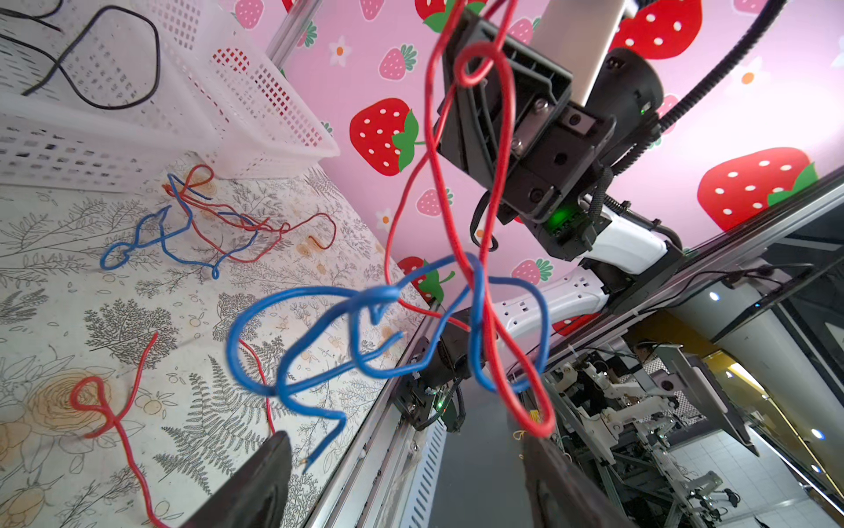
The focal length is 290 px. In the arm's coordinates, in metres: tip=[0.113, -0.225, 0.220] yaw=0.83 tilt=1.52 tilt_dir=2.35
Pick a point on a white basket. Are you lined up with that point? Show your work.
White basket: pixel (74, 145)
Going straight down, the gripper lands: below the picture
Error right in the picture ≈ -0.220 m
Error up in the picture ≈ 0.187 m
Picture right, in the arm's axes = (cos(yaw), sin(yaw)) = (cos(0.83), sin(0.83)) = (0.675, 0.738)
Picture up, in the arm's axes = (-sin(yaw), cos(yaw)) = (-0.738, 0.675)
Move = error right · picture right + error up · picture up = -0.220 · (0.675, 0.738) + 0.187 · (-0.738, 0.675) = (-0.287, -0.036) m
New position = tip + move = (0.113, -0.225) + (-0.287, -0.036) = (-0.174, -0.261) m
Length of the move = √((-0.287)² + (-0.036)²) = 0.289 m
Lined up (within 0.02 m)? 0.289 ≥ 0.02, so no
